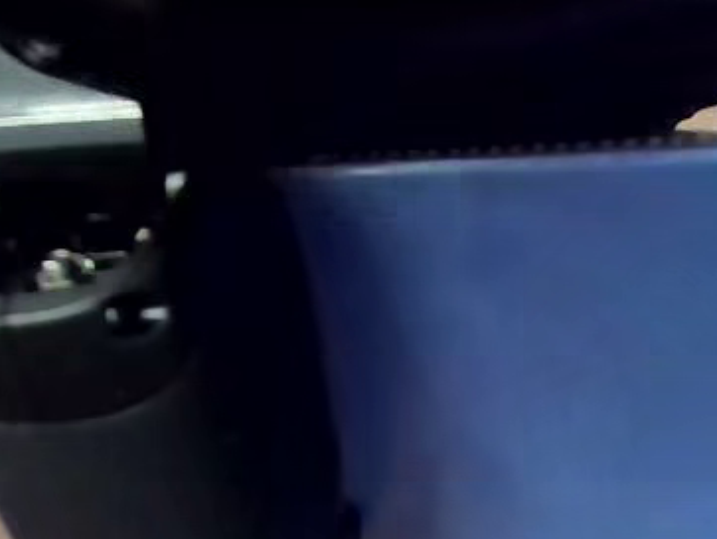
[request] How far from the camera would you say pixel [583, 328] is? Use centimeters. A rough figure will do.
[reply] It's roughly 6 centimeters from the lens.
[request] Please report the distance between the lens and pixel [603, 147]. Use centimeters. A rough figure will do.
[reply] It's about 6 centimeters away.
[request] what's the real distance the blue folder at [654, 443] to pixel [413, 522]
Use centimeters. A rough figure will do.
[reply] 4 centimeters or so.
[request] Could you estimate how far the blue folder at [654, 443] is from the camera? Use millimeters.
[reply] About 71 millimeters.
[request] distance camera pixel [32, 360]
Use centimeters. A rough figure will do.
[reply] Roughly 5 centimeters.
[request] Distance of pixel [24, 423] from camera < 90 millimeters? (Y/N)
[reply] Y.
